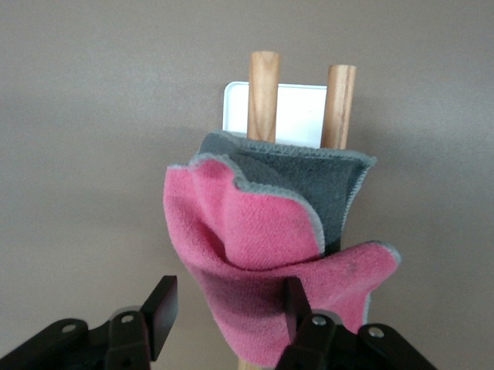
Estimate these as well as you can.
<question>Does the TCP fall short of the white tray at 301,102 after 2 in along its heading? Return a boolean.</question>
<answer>true</answer>
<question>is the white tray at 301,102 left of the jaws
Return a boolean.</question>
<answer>false</answer>
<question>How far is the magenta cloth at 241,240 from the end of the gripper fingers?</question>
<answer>0.04 m</answer>
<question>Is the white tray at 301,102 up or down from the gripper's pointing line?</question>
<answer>up</answer>
